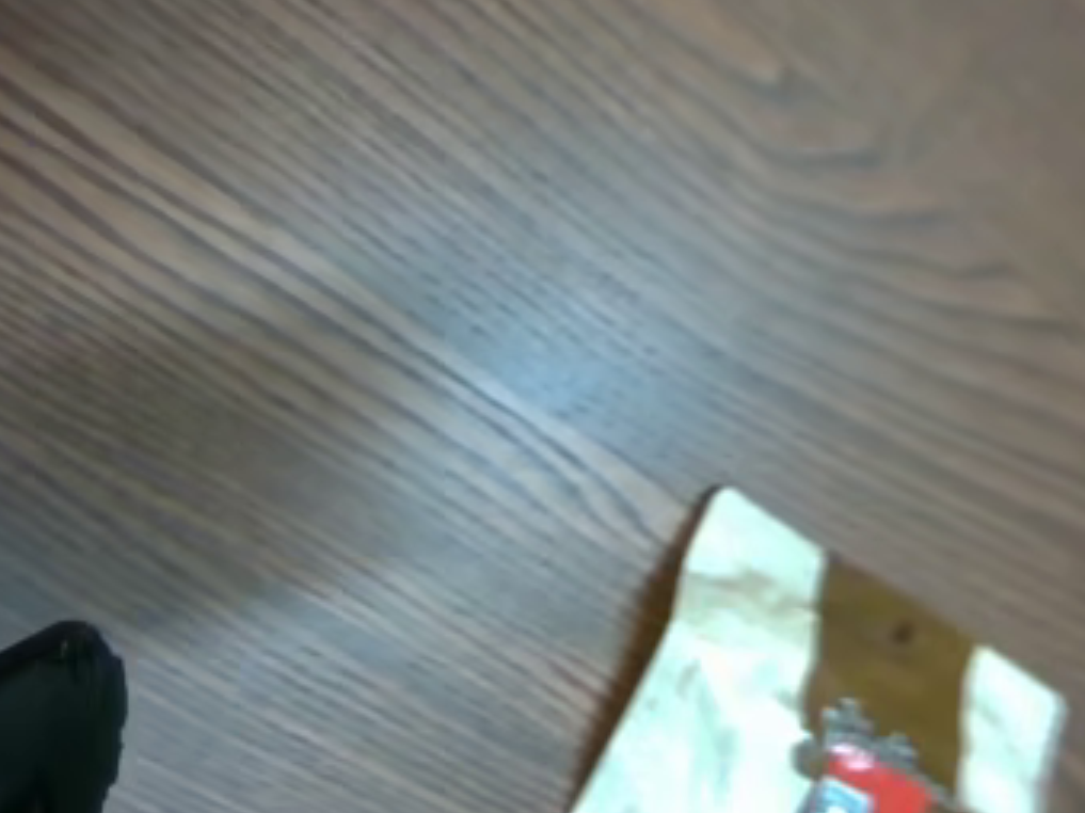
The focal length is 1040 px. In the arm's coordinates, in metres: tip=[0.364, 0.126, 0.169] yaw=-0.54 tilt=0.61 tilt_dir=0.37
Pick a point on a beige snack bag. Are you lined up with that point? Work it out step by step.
Beige snack bag: at (830, 740)
Where the gripper would land if lowered straight down: (364, 456)
Gap right in the picture ≈ 0.118 m
Gap up in the picture ≈ -0.078 m
Picture right, in the arm's axes = (cos(yaw), sin(yaw)) = (cos(-0.54), sin(-0.54)) = (0.858, -0.514)
Picture up, in the arm's axes = (-sin(yaw), cos(yaw)) = (0.514, 0.858)
Move = gap right × picture right + gap up × picture up = 0.118 × (0.858, -0.514) + (-0.078) × (0.514, 0.858) = (0.061, -0.128) m
New position = tip + move = (0.364, 0.126) + (0.061, -0.128) = (0.425, -0.002) m
Distance to move = √(0.061² + (-0.128)²) = 0.142 m
Lined up (within 0.02 m)? 0.142 ≥ 0.02, so no
